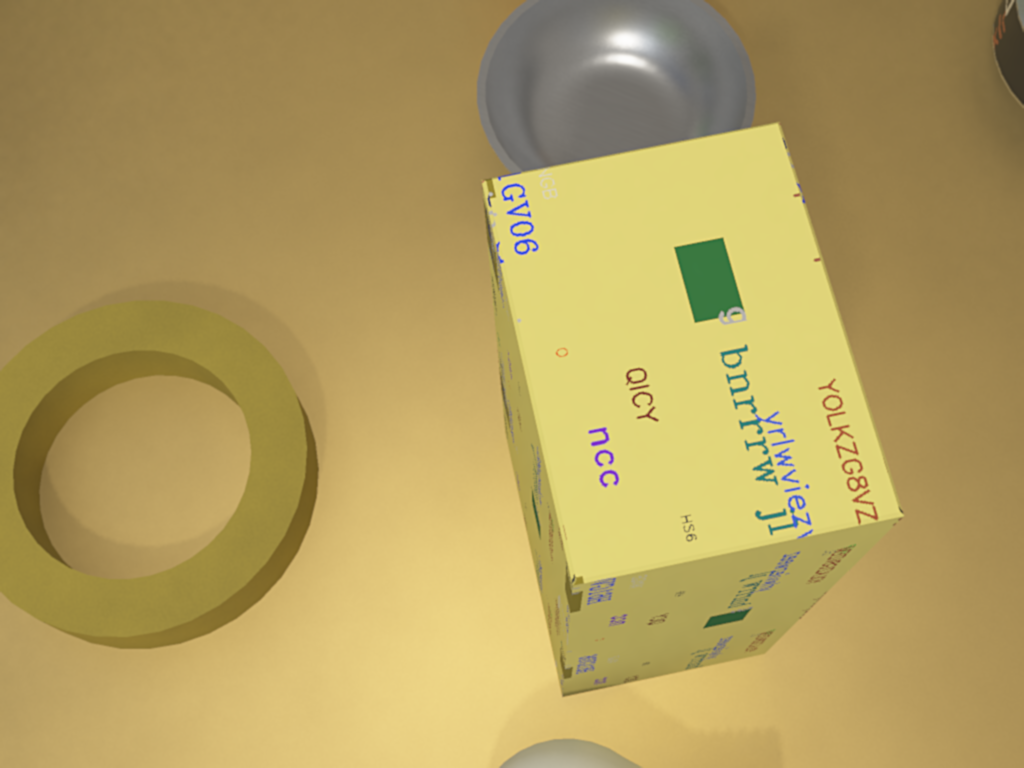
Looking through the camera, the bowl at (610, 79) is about 19.5 inches away.
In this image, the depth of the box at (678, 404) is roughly 10.6 inches.
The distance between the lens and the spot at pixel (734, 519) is 10.2 inches.
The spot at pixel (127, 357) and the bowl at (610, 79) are 7.9 inches apart.
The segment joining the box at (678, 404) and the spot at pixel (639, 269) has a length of 1.2 inches.
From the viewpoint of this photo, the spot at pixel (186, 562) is 16.4 inches away.
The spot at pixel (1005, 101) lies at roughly 19.4 inches from the camera.
